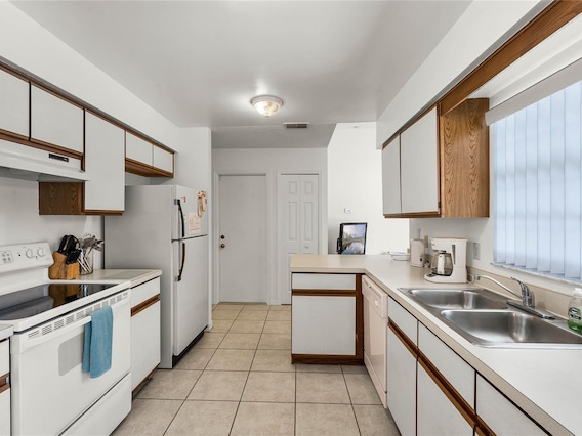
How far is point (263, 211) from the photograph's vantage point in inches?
186

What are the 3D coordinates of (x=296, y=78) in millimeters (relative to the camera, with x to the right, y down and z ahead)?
(42, -1060, 2292)

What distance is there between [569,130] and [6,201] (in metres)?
2.96

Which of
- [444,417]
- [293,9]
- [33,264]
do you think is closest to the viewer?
[444,417]

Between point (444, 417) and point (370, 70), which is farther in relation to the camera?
point (370, 70)

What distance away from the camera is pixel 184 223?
2855 mm

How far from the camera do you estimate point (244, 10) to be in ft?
5.01

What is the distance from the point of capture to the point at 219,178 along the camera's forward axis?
4.74 metres

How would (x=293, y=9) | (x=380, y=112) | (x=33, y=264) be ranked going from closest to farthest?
(x=293, y=9)
(x=33, y=264)
(x=380, y=112)

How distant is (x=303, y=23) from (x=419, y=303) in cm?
159

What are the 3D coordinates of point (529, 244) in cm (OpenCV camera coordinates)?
(121, 13, 154)

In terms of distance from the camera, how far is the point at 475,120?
74.0 inches

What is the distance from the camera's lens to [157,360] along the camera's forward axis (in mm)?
2492

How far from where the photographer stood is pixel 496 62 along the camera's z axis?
1.36 meters

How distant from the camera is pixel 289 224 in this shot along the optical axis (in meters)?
4.68

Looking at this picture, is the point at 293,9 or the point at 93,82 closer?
the point at 293,9

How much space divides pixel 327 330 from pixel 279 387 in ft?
2.00

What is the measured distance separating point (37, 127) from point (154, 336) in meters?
1.69

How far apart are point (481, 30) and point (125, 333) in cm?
259

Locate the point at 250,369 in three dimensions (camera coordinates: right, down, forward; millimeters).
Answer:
(-356, 1337, 2648)

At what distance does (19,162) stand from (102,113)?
35.9 inches

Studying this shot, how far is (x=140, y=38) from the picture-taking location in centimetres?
176
